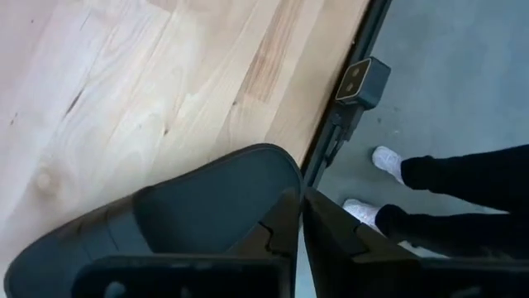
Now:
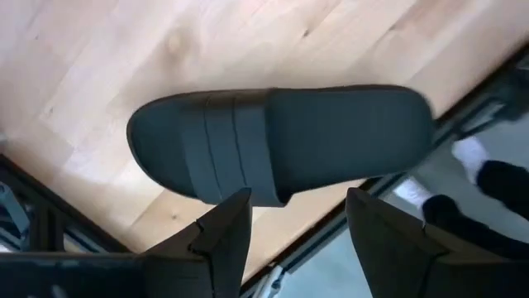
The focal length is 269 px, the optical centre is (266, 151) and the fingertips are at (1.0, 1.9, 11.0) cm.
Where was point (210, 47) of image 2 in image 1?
[81, 172]
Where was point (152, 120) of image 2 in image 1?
[30, 265]
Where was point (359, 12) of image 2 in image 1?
[204, 100]
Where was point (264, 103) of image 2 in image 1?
[132, 208]
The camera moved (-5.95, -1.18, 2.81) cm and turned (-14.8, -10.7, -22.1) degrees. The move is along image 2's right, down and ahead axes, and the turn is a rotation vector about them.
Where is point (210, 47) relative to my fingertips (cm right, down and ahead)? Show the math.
In image 1: (81, 172)
Lens distortion: small
With the camera's turn undone = (81, 172) rotated by (14.8, 10.7, 22.1) degrees = (158, 46)
Parallax in x = 158 − 210 = -52 px
Pixels from centre = 158 − 266 = -108 px
Depth = (focal length × move right − pixels from centre × move ahead) / parallax = (269 × (-5.95) − (-108) × 2.81) / (-52) = (-1600.55 − (-303.48)) / (-52) = -1297.07 / (-52) = 24.9 cm
Right of the camera = (x − centre x) × depth / focal length = (210 − 266) × 24.9 / 269 = -5.2 cm
Down from the camera = (y − centre y) × depth / focal length = (47 − 151) × 24.9 / 269 = -9.6 cm
From the fingertips = (right, down, depth) − fingertips = (-5.2, -9.6, 24.9) − (1.0, 1.9, 11.0) = (-6.2, -11.5, 13.9) cm
Would closing now pinch that exact spot? no
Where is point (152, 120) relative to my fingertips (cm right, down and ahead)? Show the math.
In image 1: (30, 265)
Lens distortion: small
With the camera's turn undone = (30, 265) rotated by (14.8, 10.7, 22.1) degrees = (103, 110)
Parallax in x = 103 − 152 = -49 px
Pixels from centre = 103 − 266 = -163 px
Depth = (focal length × move right − pixels from centre × move ahead) / parallax = (269 × (-5.95) − (-163) × 2.81) / (-49) = (-1600.55 − (-458.03)) / (-49) = -1142.52 / (-49) = 23.3 cm
Right of the camera = (x − centre x) × depth / focal length = (152 − 266) × 23.3 / 269 = -9.9 cm
Down from the camera = (y − centre y) × depth / focal length = (120 − 151) × 23.3 / 269 = -2.7 cm
From the fingertips = (right, down, depth) − fingertips = (-9.9, -2.7, 23.3) − (1.0, 1.9, 11.0) = (-10.9, -4.6, 12.3) cm
Would closing now pinch that exact spot? no
